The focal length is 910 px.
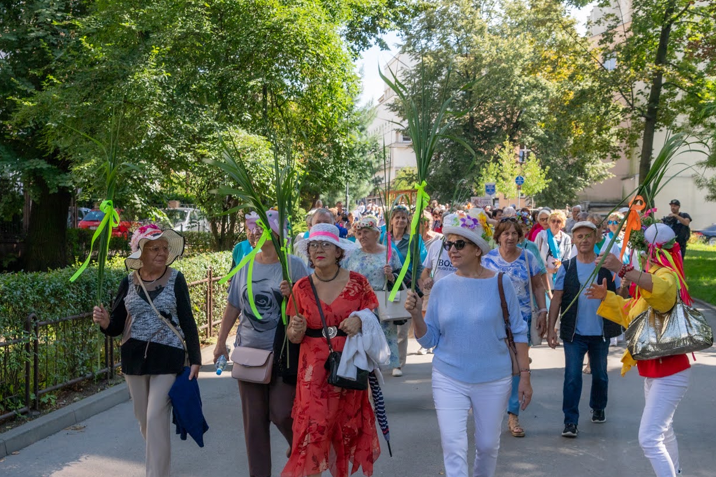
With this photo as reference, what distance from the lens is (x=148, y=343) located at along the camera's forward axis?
6.03m

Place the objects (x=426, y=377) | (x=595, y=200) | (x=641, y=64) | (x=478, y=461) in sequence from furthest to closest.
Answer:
(x=595, y=200) > (x=641, y=64) > (x=426, y=377) > (x=478, y=461)

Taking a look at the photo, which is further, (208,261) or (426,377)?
(208,261)

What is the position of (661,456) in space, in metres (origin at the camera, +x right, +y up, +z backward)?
(1.85, -1.33, -5.50)

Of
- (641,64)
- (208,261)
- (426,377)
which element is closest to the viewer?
(426,377)

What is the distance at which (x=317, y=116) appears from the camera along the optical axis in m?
17.0

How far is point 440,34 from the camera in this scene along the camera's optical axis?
54.5m

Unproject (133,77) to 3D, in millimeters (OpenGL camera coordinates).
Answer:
(-3523, 2531, -14312)

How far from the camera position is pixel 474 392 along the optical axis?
5.36m

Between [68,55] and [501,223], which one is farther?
[68,55]

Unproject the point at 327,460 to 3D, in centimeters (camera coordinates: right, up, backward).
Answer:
(-20, -142, -574)

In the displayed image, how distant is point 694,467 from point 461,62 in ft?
144

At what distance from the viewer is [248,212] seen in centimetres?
881

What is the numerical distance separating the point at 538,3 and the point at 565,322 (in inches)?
1086

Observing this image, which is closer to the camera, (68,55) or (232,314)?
(232,314)

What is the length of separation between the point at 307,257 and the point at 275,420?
3.78 ft

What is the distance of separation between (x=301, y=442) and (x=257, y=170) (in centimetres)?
884

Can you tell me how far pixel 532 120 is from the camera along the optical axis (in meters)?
55.2

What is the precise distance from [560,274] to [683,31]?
23146 mm

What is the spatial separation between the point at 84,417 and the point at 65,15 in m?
11.4

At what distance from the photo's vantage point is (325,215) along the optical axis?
671cm

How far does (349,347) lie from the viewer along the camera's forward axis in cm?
561

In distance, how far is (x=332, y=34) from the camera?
16.0 metres
